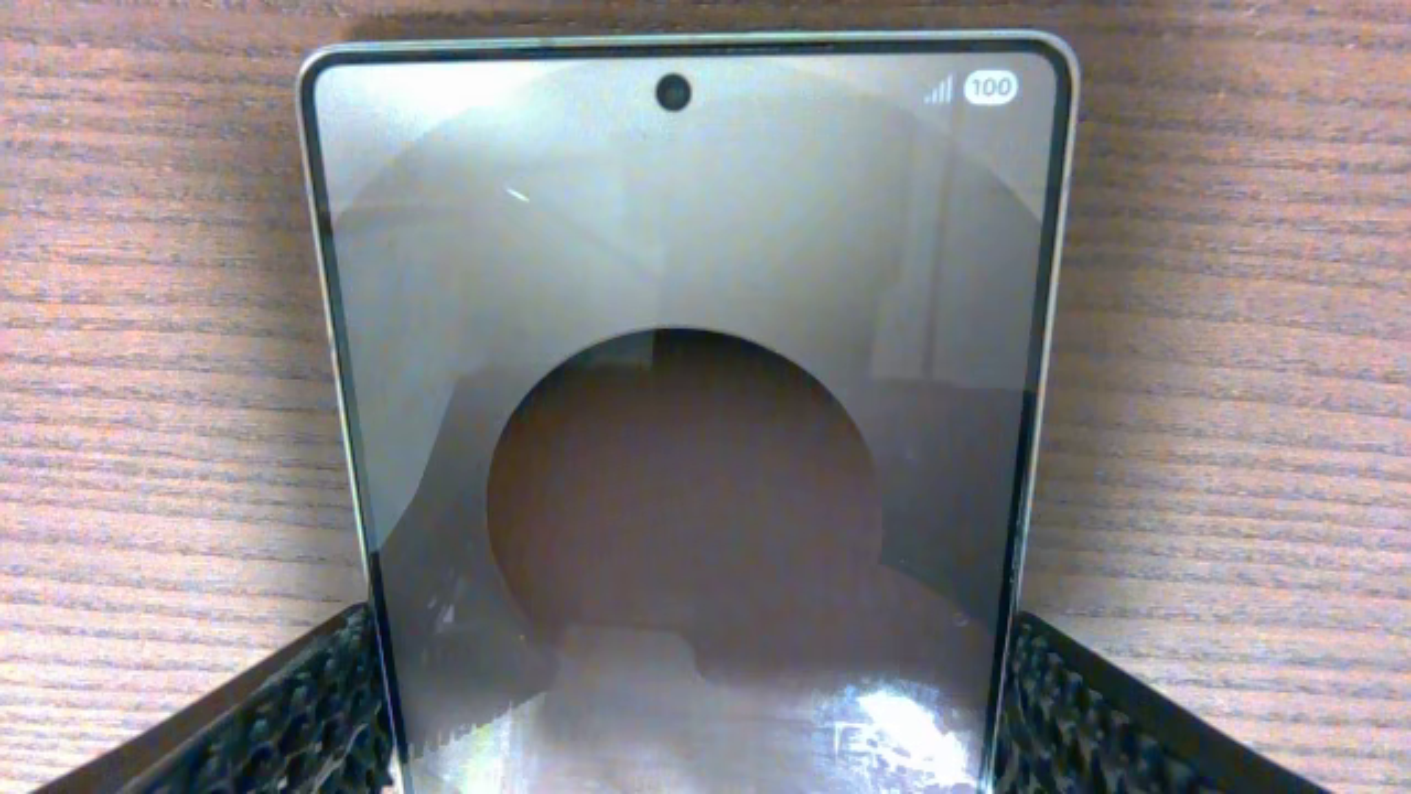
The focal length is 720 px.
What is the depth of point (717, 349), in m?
0.082
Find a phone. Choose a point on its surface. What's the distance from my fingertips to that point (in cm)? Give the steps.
Where the fingertips would meet: pixel (702, 651), depth ≈ 9.5 cm
Phone: pixel (688, 243), depth ≈ 7.8 cm
Forward = object depth - fingertip depth = 7.8 - 9.5 = -1.7 cm
Right of the fingertips ≈ -0.1 cm
Down from the fingertips ≈ -5.0 cm
Straight-line distance = √(forward² + right² + down²) = √((-1.7)² + (-0.1)² + (-5.0)²) = 5.3 cm
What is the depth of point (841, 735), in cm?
9.5
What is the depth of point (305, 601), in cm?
9.6
